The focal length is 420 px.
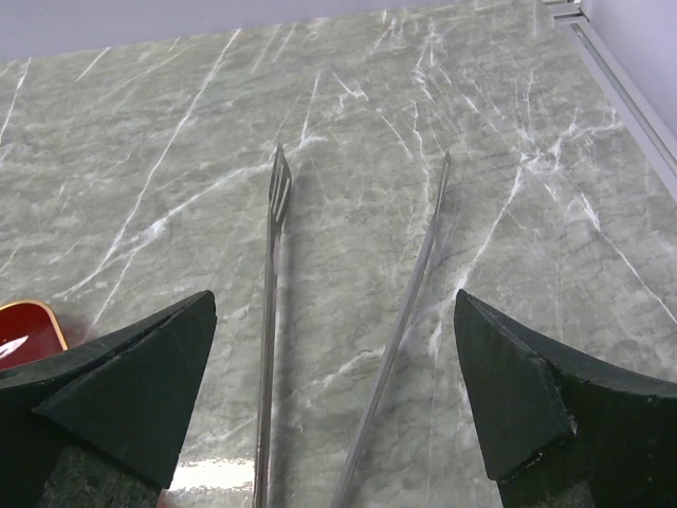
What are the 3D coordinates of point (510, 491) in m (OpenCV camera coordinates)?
(0.039, 0.057, 0.097)

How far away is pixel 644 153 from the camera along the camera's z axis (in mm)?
306

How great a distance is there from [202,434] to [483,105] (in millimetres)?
323

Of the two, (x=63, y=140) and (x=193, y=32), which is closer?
(x=63, y=140)

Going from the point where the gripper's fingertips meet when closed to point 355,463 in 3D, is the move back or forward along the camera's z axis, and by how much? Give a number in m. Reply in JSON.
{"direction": "forward", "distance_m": 0.062}

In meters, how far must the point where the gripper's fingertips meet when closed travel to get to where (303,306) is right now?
0.117

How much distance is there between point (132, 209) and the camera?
0.323 meters

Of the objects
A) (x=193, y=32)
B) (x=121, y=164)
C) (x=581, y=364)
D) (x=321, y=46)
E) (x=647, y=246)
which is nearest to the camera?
(x=581, y=364)

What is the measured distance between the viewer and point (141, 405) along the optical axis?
9.9 cm

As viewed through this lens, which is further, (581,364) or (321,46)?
(321,46)

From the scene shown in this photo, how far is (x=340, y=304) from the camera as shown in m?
0.262

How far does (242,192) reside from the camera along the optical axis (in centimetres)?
32.2

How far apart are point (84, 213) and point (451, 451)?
31.5 cm

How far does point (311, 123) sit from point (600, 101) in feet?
0.794

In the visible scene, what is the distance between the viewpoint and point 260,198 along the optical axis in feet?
1.038

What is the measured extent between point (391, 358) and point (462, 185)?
14.1 cm

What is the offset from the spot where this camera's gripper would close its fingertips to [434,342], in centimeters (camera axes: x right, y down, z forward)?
(5.6, 3.4, 9.3)

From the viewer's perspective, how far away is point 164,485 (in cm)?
11.1

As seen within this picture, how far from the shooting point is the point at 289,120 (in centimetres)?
36.4

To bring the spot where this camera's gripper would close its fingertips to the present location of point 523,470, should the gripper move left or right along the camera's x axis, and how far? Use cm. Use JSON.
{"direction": "right", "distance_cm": 4.4}

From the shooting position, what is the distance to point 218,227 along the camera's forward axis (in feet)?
1.000

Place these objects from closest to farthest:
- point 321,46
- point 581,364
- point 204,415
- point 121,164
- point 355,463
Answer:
point 581,364 < point 355,463 < point 204,415 < point 121,164 < point 321,46

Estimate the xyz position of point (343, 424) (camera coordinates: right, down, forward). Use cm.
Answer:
(-0.2, 9.3, 22.2)

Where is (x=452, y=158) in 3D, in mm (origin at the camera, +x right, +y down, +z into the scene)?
(82, -72, 321)

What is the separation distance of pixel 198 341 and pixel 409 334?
0.142m

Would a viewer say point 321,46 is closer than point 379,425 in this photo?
No

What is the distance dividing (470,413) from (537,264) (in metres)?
0.106
